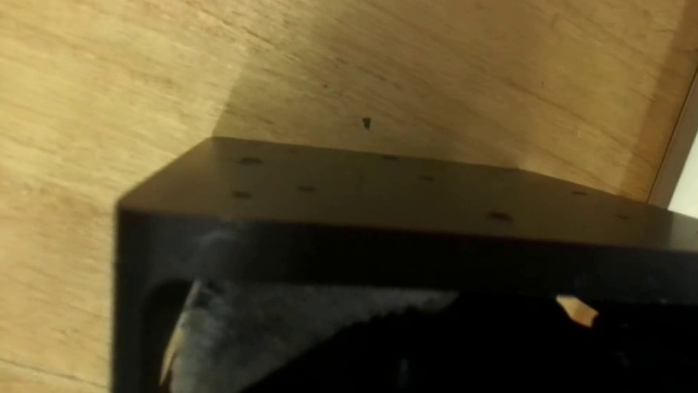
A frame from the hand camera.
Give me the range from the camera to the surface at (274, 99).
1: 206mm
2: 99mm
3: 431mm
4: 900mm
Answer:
1
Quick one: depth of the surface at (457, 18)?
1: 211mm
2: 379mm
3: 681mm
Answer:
1
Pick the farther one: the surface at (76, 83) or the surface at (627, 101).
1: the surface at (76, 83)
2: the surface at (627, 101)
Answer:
2
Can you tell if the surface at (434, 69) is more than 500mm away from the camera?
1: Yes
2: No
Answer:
2
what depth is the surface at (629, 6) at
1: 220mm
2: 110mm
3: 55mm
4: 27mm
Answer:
1
